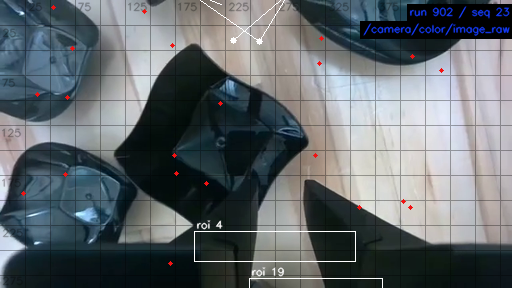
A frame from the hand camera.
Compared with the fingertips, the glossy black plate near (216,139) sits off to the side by 3.3 cm to the left.
